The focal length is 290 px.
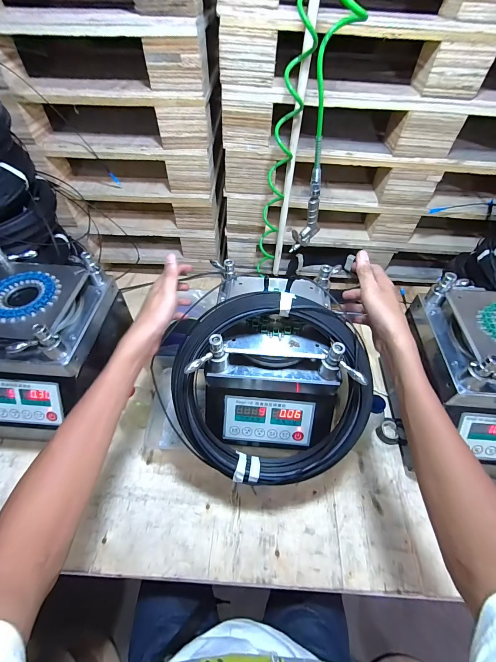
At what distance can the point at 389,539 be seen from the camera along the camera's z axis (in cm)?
52.5

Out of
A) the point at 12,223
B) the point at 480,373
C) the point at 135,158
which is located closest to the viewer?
the point at 480,373

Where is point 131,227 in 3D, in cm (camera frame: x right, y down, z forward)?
(-40.4, -35.9, 101.0)

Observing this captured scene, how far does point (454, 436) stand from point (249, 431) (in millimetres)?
301

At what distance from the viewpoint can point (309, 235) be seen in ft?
2.31

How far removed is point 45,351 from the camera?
0.45 m

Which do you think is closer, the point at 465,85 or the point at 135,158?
the point at 465,85

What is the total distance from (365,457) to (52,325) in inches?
25.15

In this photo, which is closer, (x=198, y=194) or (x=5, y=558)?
(x=5, y=558)

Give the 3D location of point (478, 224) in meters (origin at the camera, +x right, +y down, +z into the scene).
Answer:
(0.729, -0.336, 0.922)

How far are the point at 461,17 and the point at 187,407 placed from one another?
880 mm

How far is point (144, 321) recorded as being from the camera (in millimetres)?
386

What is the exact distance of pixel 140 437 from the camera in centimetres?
62.8

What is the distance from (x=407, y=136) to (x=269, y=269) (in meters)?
0.52

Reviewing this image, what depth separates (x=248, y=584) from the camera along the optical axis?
1.588ft

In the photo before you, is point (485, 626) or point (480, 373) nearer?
point (485, 626)

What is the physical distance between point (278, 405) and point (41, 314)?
1.388ft

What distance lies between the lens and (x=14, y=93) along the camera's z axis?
2.307 ft

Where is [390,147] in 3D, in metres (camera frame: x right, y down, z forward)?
(0.365, -0.469, 0.746)

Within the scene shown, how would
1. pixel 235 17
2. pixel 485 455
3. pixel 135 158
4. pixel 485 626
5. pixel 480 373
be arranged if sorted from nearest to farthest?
pixel 485 626 → pixel 480 373 → pixel 485 455 → pixel 235 17 → pixel 135 158

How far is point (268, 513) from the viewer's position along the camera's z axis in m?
0.55

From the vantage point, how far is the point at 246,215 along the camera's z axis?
0.87 m

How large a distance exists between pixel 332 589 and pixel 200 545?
23.0cm
